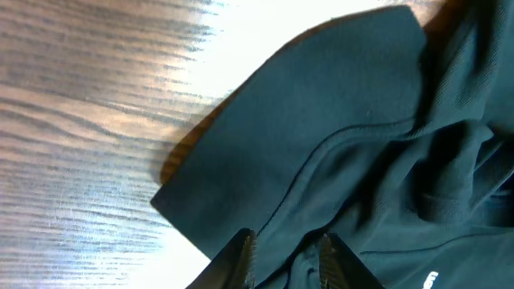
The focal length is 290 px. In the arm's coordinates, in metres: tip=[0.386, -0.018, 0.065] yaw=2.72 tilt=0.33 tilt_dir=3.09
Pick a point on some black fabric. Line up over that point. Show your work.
Black fabric: pixel (380, 140)
Going straight down, the gripper lands at: (250, 166)
Offset right in the picture ≈ 0.068 m
Offset up in the picture ≈ 0.012 m
Picture right, in the arm's axes = (cos(yaw), sin(yaw)) = (cos(2.72), sin(2.72)) = (-0.912, 0.409)
Picture up, in the arm's axes = (-sin(yaw), cos(yaw)) = (-0.409, -0.912)
Move = offset right × picture right + offset up × picture up = 0.068 × (-0.912, 0.409) + 0.012 × (-0.409, -0.912) = (-0.067, 0.017) m
Goal = tip + move = (0.386, -0.018) + (-0.067, 0.017) = (0.319, -0.001) m
Distance to move = √((-0.067)² + 0.017²) = 0.069 m
Already lined up (within 0.02 m)? 0.069 ≥ 0.02, so no
